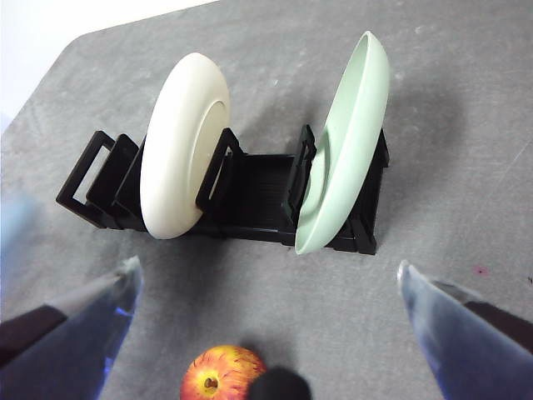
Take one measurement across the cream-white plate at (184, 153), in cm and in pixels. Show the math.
Physical span ~ 18.3 cm
Opposite edges: (155, 238), (208, 58)
Span in the image = sqrt((208 - 155)**2 + (238 - 58)**2) = 188 px
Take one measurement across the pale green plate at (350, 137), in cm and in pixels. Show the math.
Physical span ~ 16.1 cm
Opposite edges: (311, 251), (380, 44)
Span in the image = sqrt((380 - 311)**2 + (251 - 44)**2) = 218 px
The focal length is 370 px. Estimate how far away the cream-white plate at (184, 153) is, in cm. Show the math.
Distance = focal length * physical span / span in the image = 370 * 18.3 / 188 = 36.0 cm
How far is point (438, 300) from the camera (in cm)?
10.8
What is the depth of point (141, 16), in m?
0.86
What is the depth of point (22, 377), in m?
0.07
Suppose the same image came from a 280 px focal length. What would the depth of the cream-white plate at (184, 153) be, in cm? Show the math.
Distance = focal length * physical span / span in the image = 280 * 18.3 / 188 = 27.3 cm
